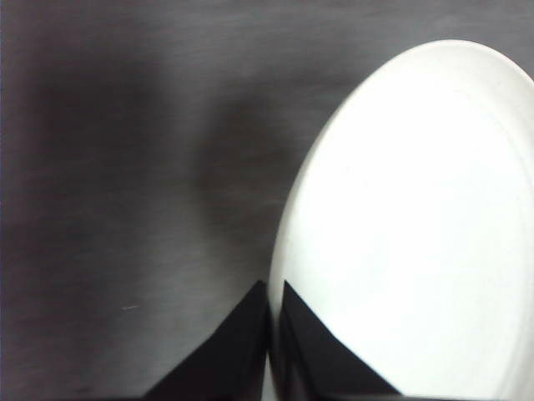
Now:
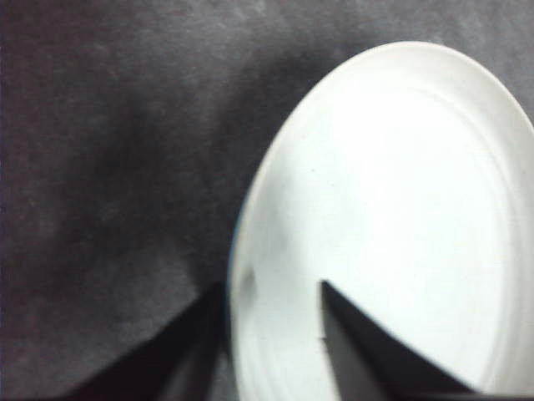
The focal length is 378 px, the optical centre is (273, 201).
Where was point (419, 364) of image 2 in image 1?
on the gripper
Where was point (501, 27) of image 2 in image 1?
out of view
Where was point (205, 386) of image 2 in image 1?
on the gripper
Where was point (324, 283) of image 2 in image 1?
on the gripper
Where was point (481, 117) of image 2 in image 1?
out of view
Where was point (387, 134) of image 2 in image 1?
out of view
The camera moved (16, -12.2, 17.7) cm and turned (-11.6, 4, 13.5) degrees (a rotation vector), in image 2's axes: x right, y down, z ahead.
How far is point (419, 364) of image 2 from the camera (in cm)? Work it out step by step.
Same point in image 1: it moves with the camera, so can't triangulate
Depth ≈ 7.5 cm
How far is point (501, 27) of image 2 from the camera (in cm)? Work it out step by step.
Same point in image 1: out of view, so can't triangulate
Depth ≈ 24.1 cm
